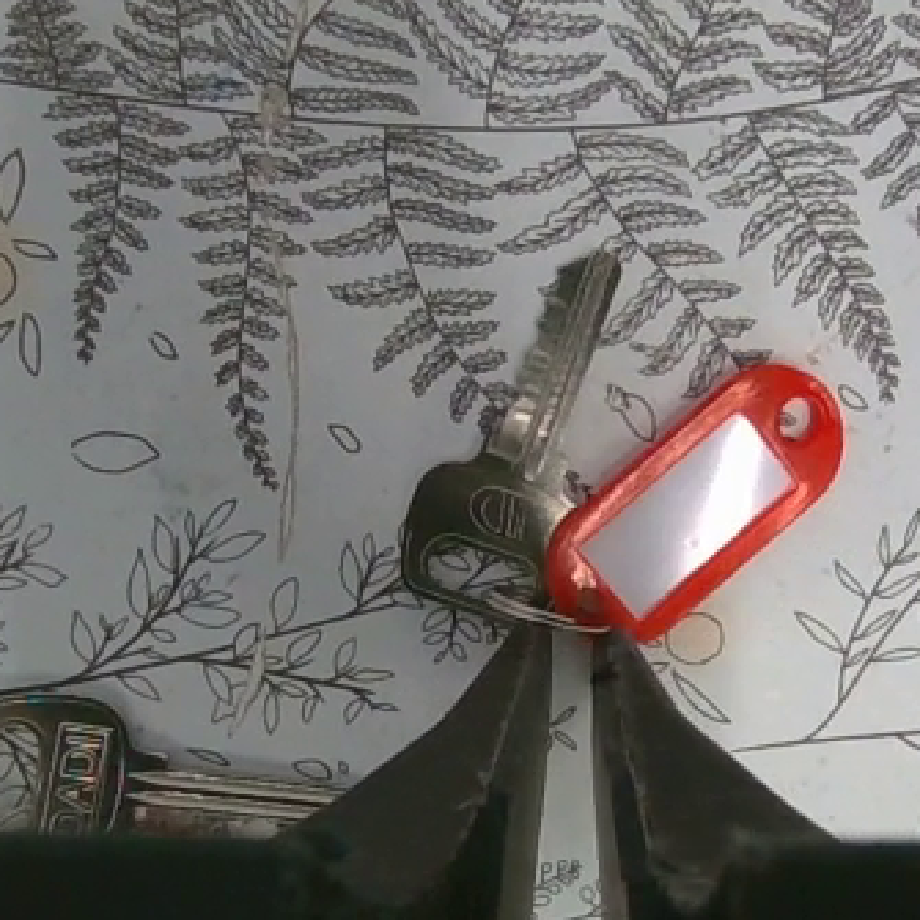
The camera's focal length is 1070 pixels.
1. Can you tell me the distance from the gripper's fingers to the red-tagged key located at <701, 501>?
30 mm
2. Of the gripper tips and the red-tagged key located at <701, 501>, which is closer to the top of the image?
the red-tagged key located at <701, 501>
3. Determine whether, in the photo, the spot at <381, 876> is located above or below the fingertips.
below
